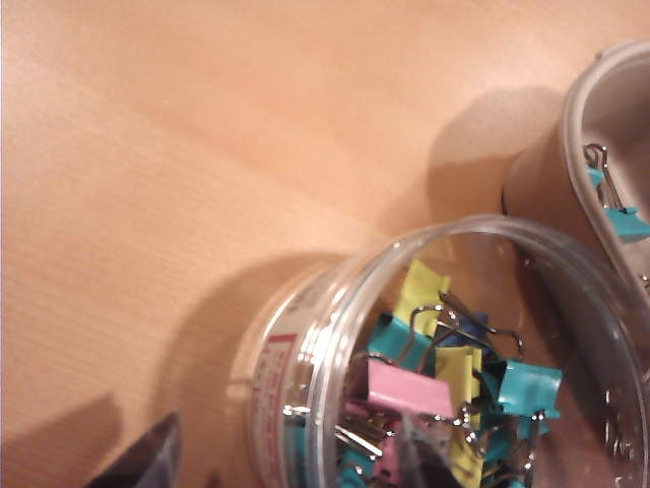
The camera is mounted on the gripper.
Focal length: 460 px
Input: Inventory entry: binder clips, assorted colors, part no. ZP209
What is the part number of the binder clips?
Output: The part number of the binder clips is ZP209.
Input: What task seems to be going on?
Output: The gripper seems to be moving binder clips between the two containers.
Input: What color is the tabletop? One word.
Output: Tan
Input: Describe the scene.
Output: A clear round container holding colorful binder clips sits on a light wood surface. To its right is part of another container with a few teal clips inside. Dark gripper tips show at the bottom edge.
Input: Would the gripper have to move left or right to meet the clips near (x=436, y=381)?
Output: right
Input: Along the approach vector, what's the offset from the TCP to the clips near (x=436, y=381)?
Output: approximately 2.8 cm
